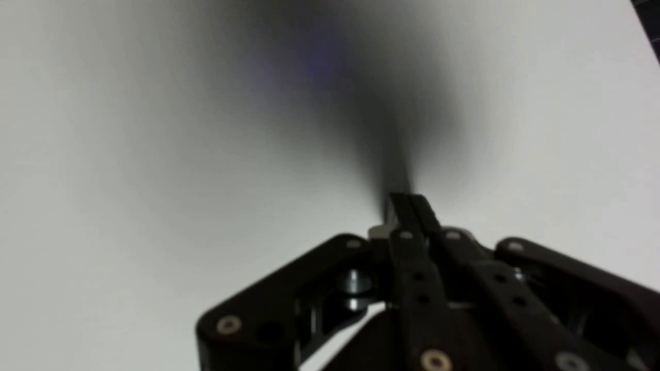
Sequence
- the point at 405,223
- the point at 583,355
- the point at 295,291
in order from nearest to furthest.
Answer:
the point at 583,355 < the point at 295,291 < the point at 405,223

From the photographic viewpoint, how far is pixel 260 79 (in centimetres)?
18.1

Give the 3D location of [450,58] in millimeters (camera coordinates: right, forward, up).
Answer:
(54, 173, 59)

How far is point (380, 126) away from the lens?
0.612 feet

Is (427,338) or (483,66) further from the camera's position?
(483,66)

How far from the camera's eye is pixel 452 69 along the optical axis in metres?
0.175

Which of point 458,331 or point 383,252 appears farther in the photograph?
point 383,252

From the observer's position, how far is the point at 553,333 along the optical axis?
0.077 meters

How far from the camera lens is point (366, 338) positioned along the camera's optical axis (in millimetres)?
89

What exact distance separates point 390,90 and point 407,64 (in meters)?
0.014

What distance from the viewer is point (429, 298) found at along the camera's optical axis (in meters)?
0.092

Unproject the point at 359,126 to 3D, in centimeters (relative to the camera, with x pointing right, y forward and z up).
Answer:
(1.3, 18.7, 3.0)

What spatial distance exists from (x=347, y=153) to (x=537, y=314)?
12.2 cm

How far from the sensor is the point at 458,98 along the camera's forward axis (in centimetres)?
18.0

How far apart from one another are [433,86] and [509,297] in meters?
0.114

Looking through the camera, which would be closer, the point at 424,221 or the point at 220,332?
the point at 220,332

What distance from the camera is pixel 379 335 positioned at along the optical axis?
0.088 m

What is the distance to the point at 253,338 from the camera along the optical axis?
0.285 feet

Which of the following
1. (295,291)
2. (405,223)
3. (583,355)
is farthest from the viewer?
(405,223)

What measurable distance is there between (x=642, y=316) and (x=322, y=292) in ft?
0.261

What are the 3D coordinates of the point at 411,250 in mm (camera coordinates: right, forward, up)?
(26, 123, -21)

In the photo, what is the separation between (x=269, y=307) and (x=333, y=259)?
0.090ft

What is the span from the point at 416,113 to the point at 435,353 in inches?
5.20
